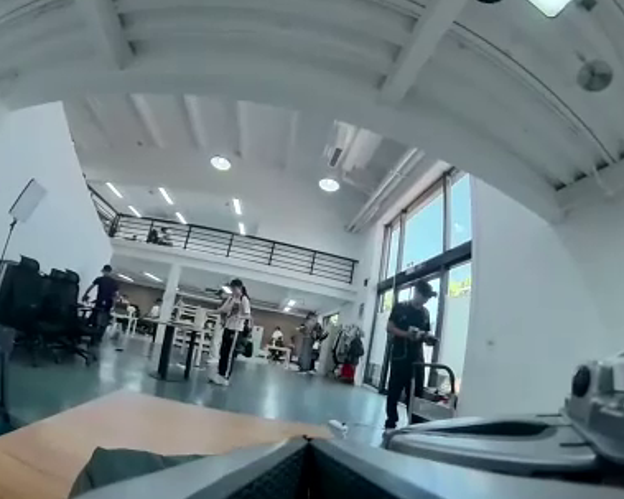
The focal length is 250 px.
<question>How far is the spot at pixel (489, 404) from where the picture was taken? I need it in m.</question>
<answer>2.026 m, roughly.</answer>
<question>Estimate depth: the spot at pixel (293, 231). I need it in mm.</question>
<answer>Maybe 6919 mm.</answer>
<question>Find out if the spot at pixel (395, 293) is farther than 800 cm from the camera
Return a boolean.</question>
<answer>false</answer>
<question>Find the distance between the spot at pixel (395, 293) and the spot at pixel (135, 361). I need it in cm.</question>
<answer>Just about 531.8 cm.</answer>
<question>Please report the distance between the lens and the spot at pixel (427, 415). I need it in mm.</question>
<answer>I'd say 1585 mm.</answer>
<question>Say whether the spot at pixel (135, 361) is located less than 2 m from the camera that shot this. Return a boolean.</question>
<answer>false</answer>
